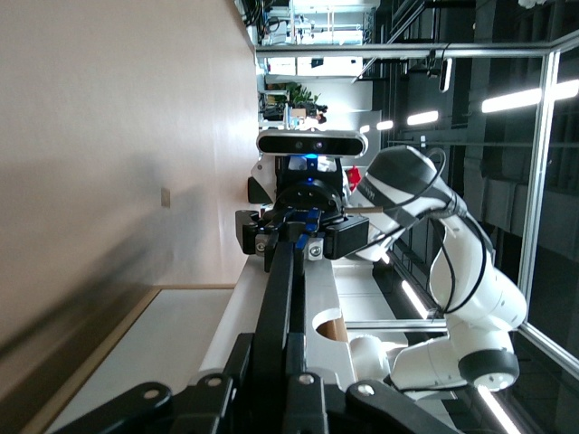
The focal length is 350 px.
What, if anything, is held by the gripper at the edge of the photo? The gripper does not appear to be holding anything.
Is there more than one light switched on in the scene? Yes, several are lit.
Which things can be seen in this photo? The photo shows a white robot arm with black cables, a black gripper, a camera-like device, a metal frame, ceiling lights, a green plant and a brown surface.
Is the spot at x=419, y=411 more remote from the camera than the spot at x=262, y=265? no
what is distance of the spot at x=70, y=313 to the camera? around 0.254 meters
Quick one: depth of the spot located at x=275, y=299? around 0.174 meters
